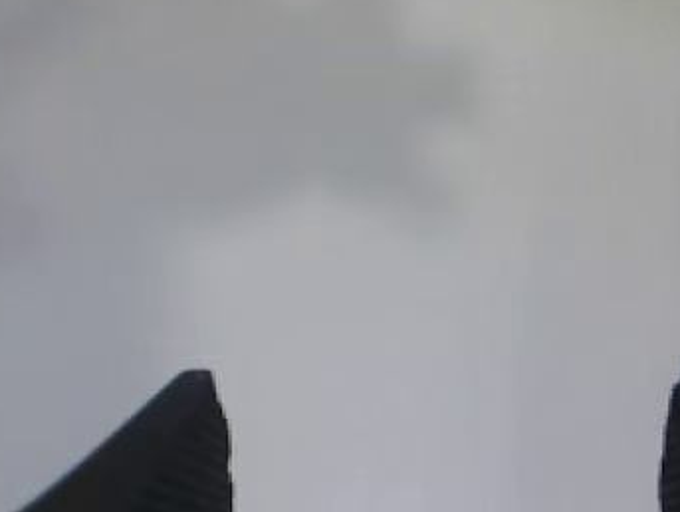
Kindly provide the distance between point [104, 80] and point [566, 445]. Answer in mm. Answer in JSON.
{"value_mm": 182}

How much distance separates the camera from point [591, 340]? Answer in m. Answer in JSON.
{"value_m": 0.308}

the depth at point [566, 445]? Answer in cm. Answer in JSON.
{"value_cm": 30.5}

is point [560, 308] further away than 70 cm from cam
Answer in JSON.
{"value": false}

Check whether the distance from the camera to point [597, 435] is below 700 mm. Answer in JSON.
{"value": true}

